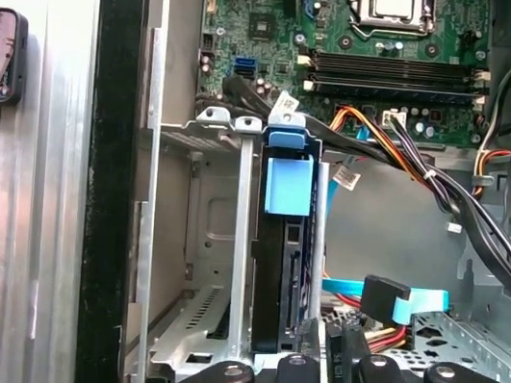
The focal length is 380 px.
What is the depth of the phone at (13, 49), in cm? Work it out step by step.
Physical span ≈ 7.7 cm
Opposite edges: (13, 11), (13, 104)
Span in pixels = 104 − 11 = 93 px
Depth = focal length × physical span / span in pixels = 380 × 7.7 / 93 = 31.5 cm
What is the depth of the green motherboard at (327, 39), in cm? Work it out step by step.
Physical span ≈ 24.3 cm
Opposite edges: (203, 32), (487, 49)
Span in pixels = √((487 − 203)² + (49 − 32)²) = 285 px
Depth = focal length × physical span / span in pixels = 380 × 24.3 / 285 = 32.4 cm
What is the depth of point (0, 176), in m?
0.321
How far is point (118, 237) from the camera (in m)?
0.157
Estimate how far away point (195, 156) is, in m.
0.328
